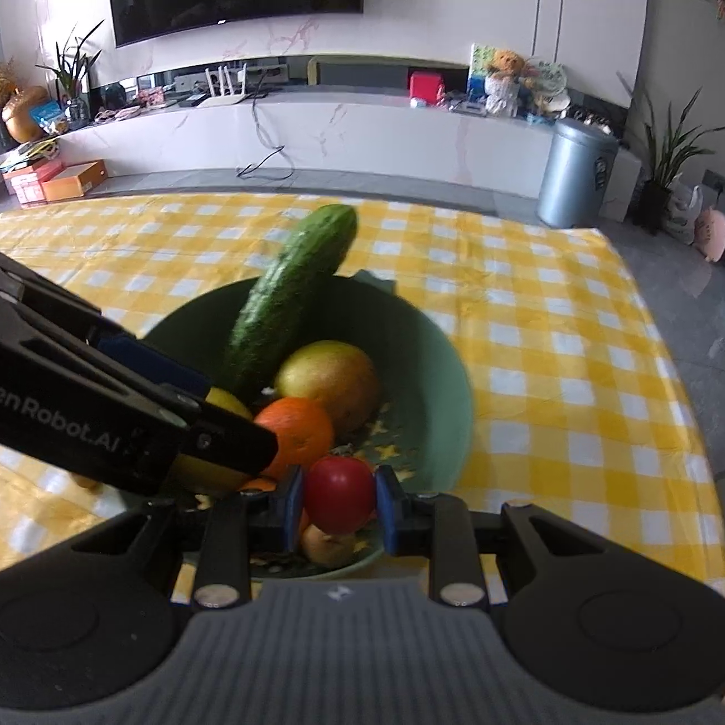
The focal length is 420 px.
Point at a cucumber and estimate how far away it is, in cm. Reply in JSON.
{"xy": [317, 245], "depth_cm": 23.2}
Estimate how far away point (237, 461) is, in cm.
14.0
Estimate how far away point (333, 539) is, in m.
0.192
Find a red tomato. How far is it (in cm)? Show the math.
Position in the image: (339, 487)
Opposite edges: (339, 457), (339, 535)
Apparent size = 535 − 457 = 78 px
Real size ≈ 2.7 cm
Distance = focal length × real size ÷ apparent size = 420 × 2.7 ÷ 78 = 14.5 cm
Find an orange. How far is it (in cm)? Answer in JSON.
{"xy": [298, 421], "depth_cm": 20.8}
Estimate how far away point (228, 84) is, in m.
1.509
